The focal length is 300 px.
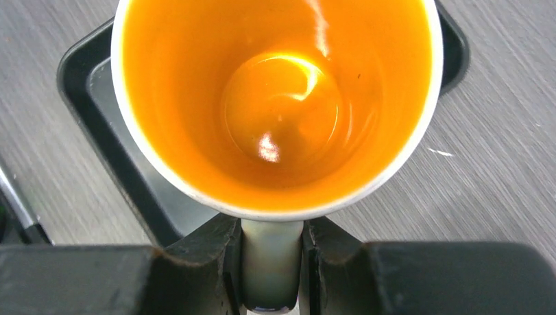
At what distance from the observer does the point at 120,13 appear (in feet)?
0.262

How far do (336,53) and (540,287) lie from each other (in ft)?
0.385

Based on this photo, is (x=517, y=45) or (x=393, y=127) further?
(x=517, y=45)

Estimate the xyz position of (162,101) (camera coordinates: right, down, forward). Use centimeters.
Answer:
(-3.8, -1.8, 9.7)

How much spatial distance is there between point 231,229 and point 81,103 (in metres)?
0.282

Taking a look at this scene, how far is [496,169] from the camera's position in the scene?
0.280 m

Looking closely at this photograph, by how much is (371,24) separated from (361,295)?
0.291 feet

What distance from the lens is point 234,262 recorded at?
0.088 m

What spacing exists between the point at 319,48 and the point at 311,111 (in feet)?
0.103

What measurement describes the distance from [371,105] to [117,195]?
28.2 centimetres

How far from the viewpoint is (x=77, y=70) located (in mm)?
300

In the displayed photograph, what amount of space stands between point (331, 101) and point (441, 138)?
187mm

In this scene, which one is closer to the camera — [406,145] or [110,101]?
[406,145]

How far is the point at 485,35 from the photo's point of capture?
0.953 feet

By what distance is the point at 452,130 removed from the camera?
0.286 m

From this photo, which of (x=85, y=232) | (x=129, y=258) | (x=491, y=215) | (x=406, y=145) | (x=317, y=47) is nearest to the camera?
(x=129, y=258)

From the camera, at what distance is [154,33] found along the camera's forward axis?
91 millimetres

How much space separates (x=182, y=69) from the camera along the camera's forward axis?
0.110 meters

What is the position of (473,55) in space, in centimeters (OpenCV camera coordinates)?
(19.2, -10.0, 28.9)

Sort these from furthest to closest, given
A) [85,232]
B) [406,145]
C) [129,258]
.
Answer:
1. [85,232]
2. [406,145]
3. [129,258]

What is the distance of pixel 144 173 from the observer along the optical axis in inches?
11.83

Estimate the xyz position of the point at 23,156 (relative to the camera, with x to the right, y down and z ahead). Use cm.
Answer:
(-26.9, -0.1, 31.1)

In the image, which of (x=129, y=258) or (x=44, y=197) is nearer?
(x=129, y=258)
